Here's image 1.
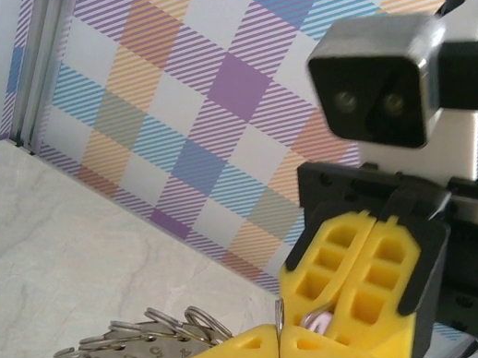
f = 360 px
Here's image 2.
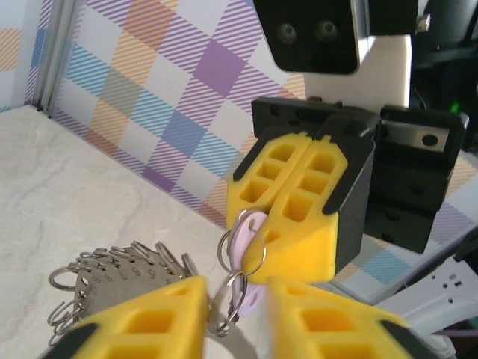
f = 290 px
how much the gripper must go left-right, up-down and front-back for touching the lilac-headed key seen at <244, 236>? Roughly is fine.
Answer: 3 mm to the right, 9 mm up, 17 mm forward
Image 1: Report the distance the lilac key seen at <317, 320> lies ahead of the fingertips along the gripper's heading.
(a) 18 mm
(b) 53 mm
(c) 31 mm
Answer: (a)
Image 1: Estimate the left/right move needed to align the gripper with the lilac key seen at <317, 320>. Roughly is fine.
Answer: 12 mm to the right
